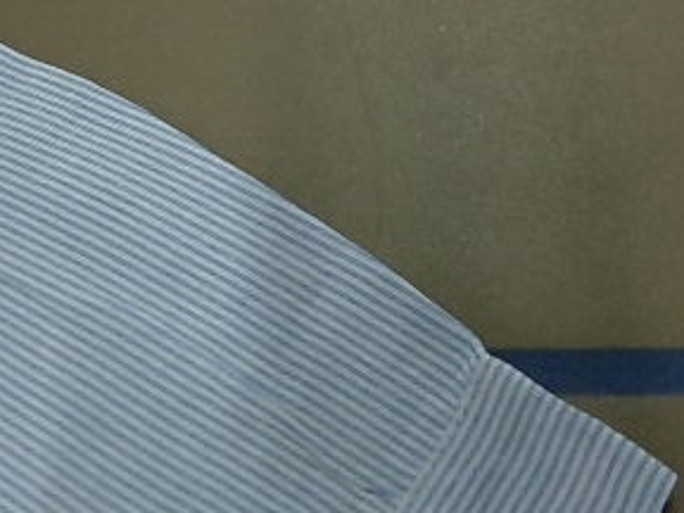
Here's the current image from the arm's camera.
Between the surface at column 466, row 17 and the surface at column 511, row 357, the distance is 8.8 centimetres.
Relative to the camera, the surface at column 511, row 357 sits at a depth of 24.0 centimetres.
As the crow flies, the surface at column 153, row 210 to the surface at column 165, row 10 is 6.0 centimetres.
The surface at column 165, row 10 is at a depth of 28.4 centimetres.
From the viewpoint of this photo, the surface at column 153, row 210 is 25.9 centimetres away.
